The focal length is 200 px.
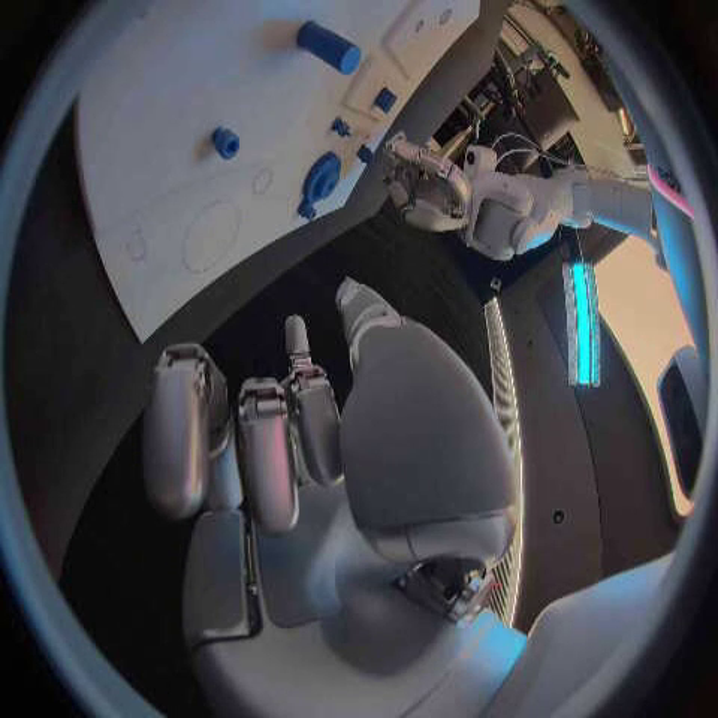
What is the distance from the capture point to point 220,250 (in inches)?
6.47

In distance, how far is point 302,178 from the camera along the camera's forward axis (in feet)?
0.651

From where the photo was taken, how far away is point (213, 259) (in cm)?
16.2

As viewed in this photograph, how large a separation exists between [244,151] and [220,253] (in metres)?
0.089

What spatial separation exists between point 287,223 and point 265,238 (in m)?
0.041

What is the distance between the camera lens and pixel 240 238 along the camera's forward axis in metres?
0.180

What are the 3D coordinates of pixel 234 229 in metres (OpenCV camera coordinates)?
(-0.117, -0.101, 0.162)

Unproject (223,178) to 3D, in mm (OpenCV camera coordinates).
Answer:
(-97, -108, 109)

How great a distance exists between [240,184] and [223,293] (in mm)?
138

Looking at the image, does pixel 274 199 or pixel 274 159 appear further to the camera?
pixel 274 199

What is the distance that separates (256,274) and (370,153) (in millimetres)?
232

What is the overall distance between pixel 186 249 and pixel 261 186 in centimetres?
8.2

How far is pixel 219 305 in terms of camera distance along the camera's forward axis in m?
0.240

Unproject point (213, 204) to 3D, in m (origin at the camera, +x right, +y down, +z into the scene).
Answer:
(-0.110, -0.097, 0.118)

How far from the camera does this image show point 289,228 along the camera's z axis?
25.9 centimetres

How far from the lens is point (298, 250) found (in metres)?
0.368

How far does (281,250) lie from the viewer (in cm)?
30.7

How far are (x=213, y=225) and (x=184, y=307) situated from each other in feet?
0.279

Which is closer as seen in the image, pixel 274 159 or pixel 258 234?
pixel 274 159

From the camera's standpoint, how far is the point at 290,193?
0.665ft
